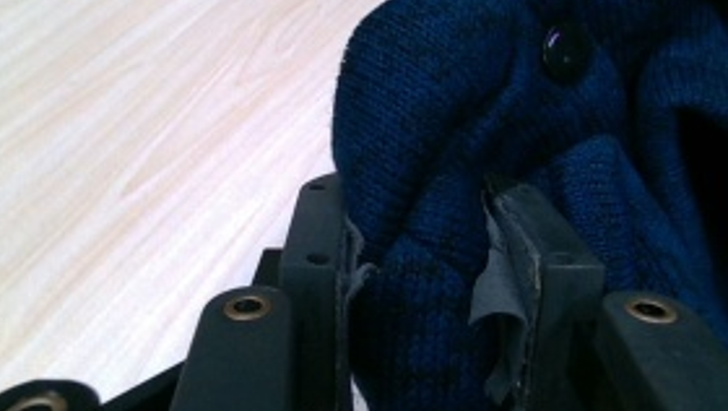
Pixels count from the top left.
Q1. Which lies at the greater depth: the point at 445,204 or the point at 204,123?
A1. My answer is the point at 204,123.

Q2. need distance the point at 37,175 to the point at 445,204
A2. roughly 234 millimetres

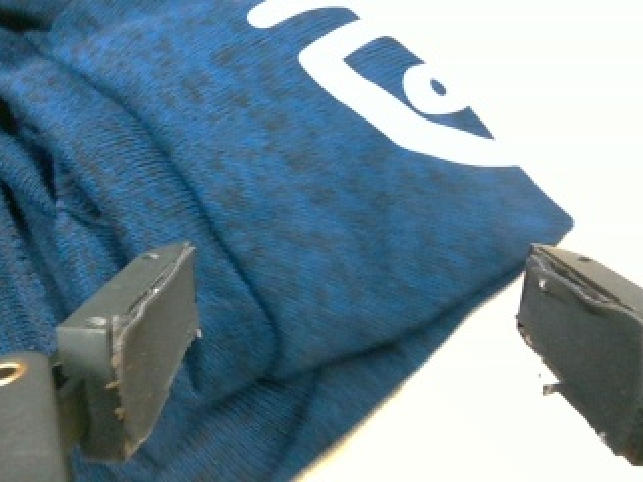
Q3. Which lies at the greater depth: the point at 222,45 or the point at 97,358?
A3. My answer is the point at 222,45.

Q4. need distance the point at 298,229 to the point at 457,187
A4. roughly 61 millimetres

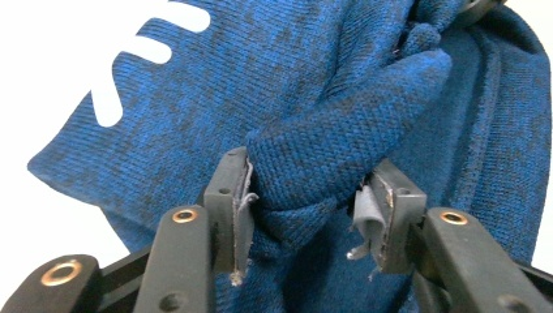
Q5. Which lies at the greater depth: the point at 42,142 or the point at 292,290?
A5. My answer is the point at 42,142.

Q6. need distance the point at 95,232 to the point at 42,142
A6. roughly 60 millimetres

